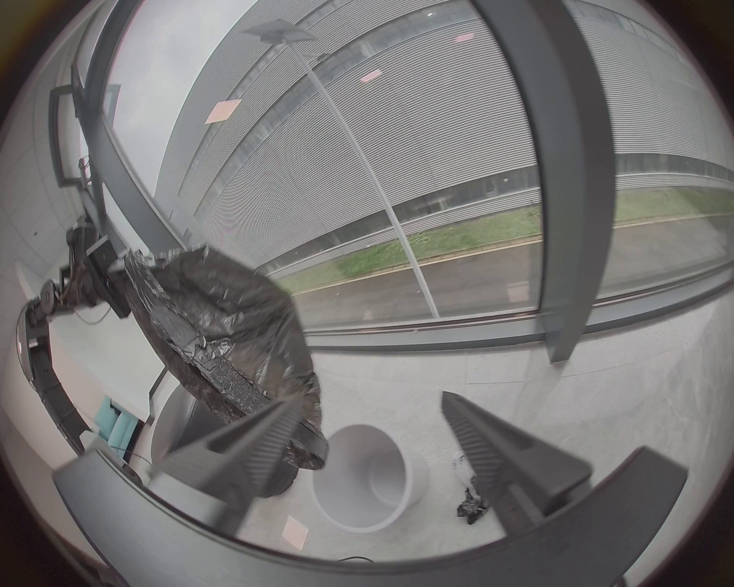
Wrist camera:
Operator: Looking at this photo, what's the depth of the spot at pixel [201, 424]?
A) 38 centimeters
B) 144 centimeters
C) 74 centimeters
D) 281 centimeters
Robot: A)
Operator: Give me the direct distance from the spot at pixel [201, 424] to the spot at pixel [334, 440].
A) 17 centimeters
B) 38 centimeters
Robot: B)
Operator: Range to the spot at pixel [334, 440]?
A) 39 centimeters
B) 84 centimeters
C) 18 centimeters
Robot: A)
